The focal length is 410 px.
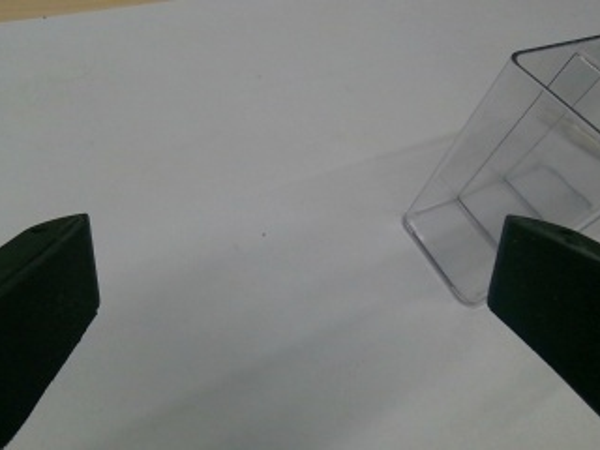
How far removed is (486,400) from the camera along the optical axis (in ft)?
0.61

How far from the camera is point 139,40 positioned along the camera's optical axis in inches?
11.20

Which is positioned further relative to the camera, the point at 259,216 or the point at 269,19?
the point at 269,19

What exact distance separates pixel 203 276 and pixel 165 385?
5.2 cm

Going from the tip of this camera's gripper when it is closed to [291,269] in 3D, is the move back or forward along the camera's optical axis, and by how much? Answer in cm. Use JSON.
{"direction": "forward", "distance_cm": 9.0}

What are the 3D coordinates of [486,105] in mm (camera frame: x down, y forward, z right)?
(-47, 167, 73)

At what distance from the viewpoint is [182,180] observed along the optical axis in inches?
8.72

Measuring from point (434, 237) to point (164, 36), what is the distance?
0.23 m

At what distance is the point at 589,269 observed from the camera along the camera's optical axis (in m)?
0.08

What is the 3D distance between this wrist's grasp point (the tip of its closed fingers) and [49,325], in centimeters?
6.4

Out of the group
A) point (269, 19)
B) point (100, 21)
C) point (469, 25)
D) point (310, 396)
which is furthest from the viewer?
point (469, 25)

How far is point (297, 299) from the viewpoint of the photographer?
0.641ft

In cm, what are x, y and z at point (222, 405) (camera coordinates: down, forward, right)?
(7.3, 16.3, -3.2)

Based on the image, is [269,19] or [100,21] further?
[269,19]

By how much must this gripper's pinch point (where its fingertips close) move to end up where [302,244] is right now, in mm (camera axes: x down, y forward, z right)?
(3, 99, 1)

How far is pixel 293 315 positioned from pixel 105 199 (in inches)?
4.49

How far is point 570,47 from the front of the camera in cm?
17.0

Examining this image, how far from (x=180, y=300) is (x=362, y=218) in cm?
10.8

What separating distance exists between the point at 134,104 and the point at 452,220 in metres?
0.20

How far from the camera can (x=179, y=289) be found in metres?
0.19

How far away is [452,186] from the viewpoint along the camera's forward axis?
0.642 ft

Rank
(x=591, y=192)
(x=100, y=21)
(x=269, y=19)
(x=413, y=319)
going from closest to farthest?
(x=591, y=192) < (x=413, y=319) < (x=100, y=21) < (x=269, y=19)

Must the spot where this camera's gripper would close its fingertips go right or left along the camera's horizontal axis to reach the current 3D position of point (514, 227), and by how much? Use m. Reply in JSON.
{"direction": "right", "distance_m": 0.046}

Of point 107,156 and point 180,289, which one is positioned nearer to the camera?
point 180,289

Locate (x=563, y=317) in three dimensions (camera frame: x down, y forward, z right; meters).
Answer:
(0.018, 0.082, 0.051)

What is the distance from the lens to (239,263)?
0.20 metres

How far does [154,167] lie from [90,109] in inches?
2.43
